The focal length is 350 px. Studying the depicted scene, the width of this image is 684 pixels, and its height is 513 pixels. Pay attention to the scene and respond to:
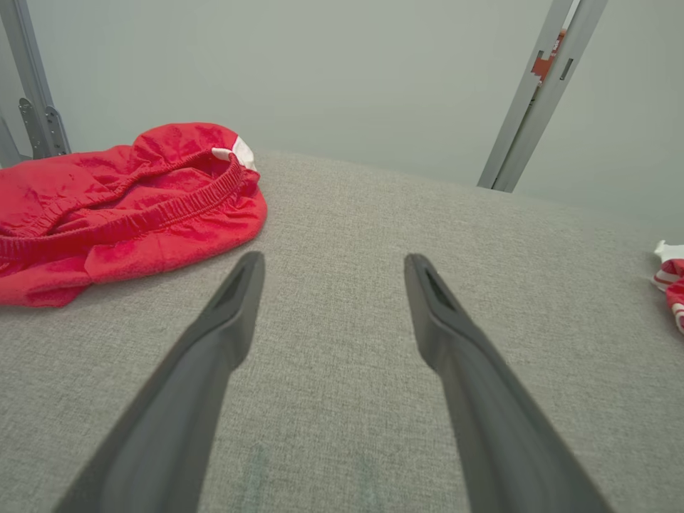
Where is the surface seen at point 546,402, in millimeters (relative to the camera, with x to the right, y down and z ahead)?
(114, 82, 200)

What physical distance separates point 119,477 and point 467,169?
75.5 cm

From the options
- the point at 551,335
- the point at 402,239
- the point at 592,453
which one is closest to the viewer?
the point at 592,453

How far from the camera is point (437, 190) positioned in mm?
396

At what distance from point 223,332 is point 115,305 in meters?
0.17

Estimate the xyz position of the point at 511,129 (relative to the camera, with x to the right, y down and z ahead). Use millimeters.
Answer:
(319, -240, 660)

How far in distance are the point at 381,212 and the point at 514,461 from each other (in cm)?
28.1

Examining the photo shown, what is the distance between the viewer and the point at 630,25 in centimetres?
53.8

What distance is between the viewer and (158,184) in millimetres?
280

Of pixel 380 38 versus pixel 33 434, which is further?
pixel 380 38

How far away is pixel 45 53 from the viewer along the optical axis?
661 millimetres

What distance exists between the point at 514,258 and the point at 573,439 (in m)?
0.15

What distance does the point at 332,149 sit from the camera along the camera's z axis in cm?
72.2

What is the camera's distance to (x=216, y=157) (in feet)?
0.94

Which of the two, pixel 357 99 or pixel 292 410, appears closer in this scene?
pixel 292 410

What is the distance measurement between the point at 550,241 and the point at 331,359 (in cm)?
25.3

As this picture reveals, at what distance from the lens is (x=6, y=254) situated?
18.9 cm

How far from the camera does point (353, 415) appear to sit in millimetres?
180

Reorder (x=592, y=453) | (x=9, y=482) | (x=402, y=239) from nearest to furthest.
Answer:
(x=9, y=482) < (x=592, y=453) < (x=402, y=239)

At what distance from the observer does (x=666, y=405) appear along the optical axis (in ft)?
0.69

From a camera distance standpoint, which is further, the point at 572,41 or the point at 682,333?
the point at 572,41

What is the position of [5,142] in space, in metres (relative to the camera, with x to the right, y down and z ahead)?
(-0.700, -0.238, 0.654)

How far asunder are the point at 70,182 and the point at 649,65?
830 millimetres
